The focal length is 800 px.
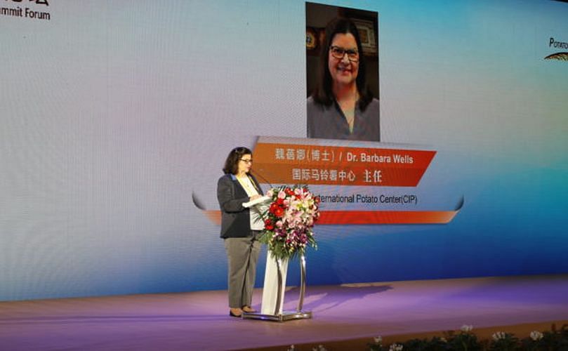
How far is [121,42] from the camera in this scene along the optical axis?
25.6ft

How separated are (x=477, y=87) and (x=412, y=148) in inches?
50.1

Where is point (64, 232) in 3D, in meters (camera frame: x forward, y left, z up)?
(7.49, 2.06, -0.53)

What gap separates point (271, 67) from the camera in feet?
28.2

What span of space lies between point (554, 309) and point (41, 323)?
393 centimetres

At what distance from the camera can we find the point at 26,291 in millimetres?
7352

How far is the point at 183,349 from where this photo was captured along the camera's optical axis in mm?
4371

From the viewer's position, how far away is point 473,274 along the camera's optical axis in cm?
973

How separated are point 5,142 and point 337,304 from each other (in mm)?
3333

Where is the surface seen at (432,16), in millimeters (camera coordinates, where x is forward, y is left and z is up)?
(9625, -1784, 1915)

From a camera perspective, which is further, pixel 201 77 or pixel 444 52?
pixel 444 52

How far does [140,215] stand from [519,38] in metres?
5.42

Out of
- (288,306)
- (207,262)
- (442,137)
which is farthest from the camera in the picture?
(442,137)

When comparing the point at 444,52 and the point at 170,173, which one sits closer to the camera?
the point at 170,173

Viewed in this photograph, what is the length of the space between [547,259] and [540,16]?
3127 mm

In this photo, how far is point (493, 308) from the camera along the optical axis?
6.47 metres

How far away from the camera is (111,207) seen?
7715mm

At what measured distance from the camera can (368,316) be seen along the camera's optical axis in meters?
6.02

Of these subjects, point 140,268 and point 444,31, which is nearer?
point 140,268

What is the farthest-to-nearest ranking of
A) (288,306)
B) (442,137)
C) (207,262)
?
(442,137) → (207,262) → (288,306)

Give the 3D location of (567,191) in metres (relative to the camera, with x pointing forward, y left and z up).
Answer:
(10.32, -3.66, -0.21)

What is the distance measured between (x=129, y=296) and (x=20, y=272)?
3.39 ft

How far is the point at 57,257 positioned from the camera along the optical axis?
7.45m
